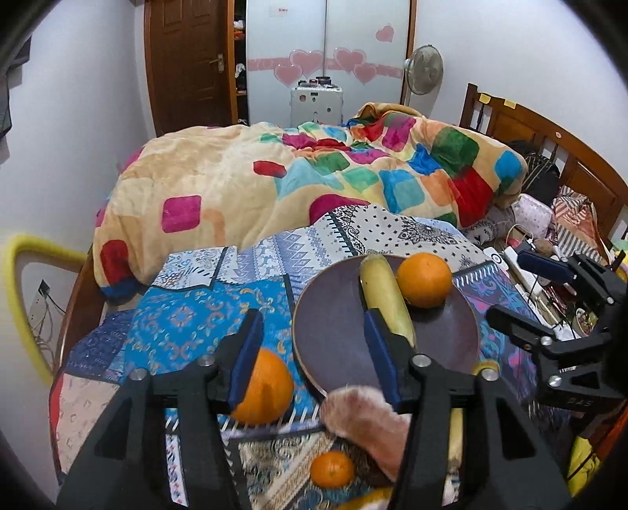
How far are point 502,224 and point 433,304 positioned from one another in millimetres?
639

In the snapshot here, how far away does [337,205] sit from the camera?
0.422 meters

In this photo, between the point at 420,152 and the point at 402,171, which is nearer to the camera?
the point at 402,171

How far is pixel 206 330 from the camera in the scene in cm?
23.0

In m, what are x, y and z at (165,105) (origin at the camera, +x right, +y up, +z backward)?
(-1.507, 1.484, -1.738)

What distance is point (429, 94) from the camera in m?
1.457

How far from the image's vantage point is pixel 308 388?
192 mm

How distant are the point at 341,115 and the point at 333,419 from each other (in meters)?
1.706

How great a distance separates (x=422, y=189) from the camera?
544 millimetres

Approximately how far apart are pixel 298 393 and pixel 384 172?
0.524m

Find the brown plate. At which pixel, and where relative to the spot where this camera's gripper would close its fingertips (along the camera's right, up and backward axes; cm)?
[334,334], offset (1.9, -4.5, -9.6)

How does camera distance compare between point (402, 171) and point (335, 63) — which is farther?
point (335, 63)

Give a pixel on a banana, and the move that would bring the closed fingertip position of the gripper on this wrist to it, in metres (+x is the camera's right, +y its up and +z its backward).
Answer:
[387,297], offset (0.069, -0.008, -0.090)

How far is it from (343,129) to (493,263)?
34.66 inches

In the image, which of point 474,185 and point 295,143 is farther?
point 295,143

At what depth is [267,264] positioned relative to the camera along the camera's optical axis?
0.393m

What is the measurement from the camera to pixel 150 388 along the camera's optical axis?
5.5 cm

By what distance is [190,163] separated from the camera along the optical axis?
52.9cm

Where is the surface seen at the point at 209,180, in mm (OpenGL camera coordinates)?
(-240, 165, -495)

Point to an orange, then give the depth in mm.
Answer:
(424, 279), 222 mm
